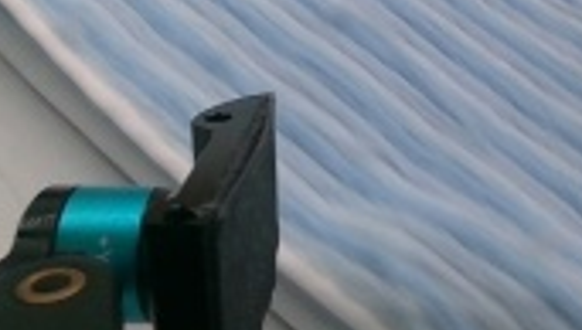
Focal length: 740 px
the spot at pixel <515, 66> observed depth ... 8.3 in.
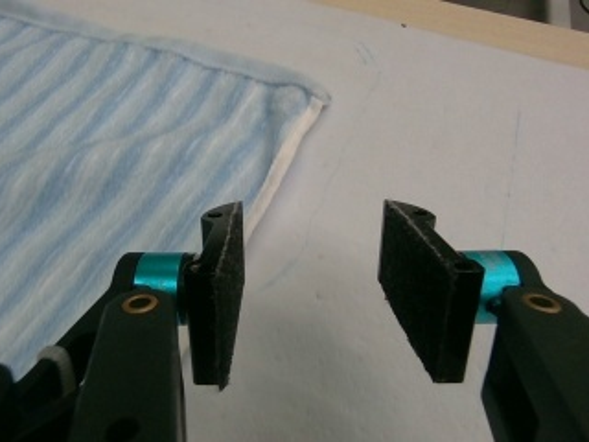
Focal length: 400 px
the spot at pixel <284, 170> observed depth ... 6.9 in.
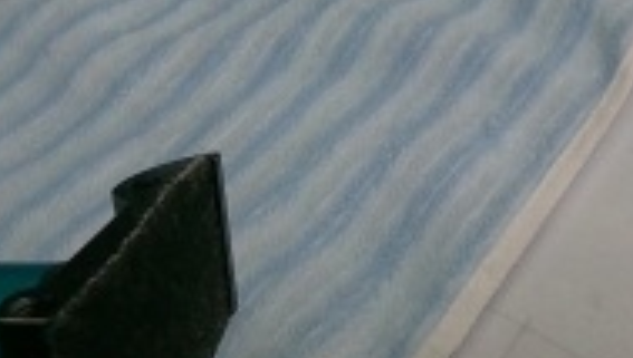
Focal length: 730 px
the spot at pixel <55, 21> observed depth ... 10.8 in.
